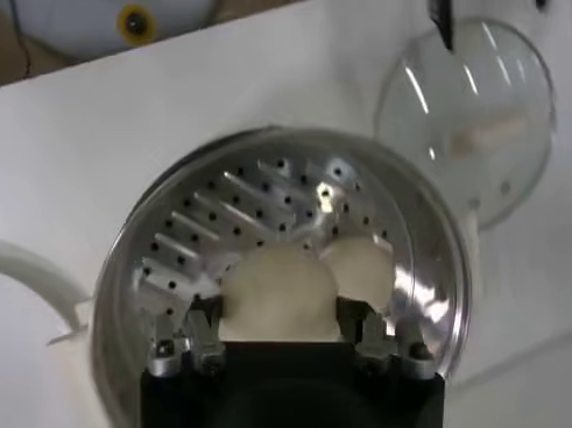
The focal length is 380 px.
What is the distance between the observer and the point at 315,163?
32.3 centimetres

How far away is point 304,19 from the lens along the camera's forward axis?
45.8cm

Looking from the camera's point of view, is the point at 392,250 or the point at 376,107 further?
the point at 376,107

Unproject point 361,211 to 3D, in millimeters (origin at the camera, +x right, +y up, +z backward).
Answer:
(66, 3, -342)

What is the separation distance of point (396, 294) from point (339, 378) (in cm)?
22.5

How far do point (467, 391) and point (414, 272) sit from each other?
0.391 m

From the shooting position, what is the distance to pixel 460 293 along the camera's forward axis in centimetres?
31.8

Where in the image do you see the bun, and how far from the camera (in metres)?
(364, 266), 0.336 metres

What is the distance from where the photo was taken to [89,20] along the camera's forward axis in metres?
0.786

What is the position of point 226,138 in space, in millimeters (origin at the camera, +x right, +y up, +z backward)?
(-41, 52, -261)

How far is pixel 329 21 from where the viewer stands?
0.466 meters

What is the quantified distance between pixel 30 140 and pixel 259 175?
27.2cm

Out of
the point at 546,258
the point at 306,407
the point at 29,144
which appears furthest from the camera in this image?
the point at 546,258

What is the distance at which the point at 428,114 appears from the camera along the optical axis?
0.523m

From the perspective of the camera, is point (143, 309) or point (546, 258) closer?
point (143, 309)

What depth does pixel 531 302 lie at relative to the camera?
2.086 ft

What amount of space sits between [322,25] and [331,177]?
24.0cm

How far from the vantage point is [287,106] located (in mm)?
468
